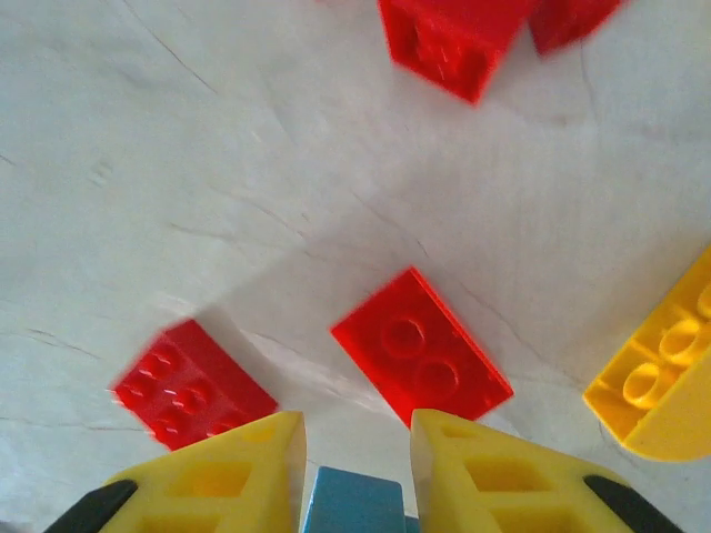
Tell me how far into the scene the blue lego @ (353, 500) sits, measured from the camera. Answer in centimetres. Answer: About 8.6 cm
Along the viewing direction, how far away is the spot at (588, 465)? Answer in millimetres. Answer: About 66 mm
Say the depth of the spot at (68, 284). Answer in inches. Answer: About 6.7 in
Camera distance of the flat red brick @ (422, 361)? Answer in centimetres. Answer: About 12.9 cm
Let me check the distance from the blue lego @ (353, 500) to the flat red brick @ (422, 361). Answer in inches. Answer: About 2.0 in
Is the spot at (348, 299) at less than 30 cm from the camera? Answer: Yes
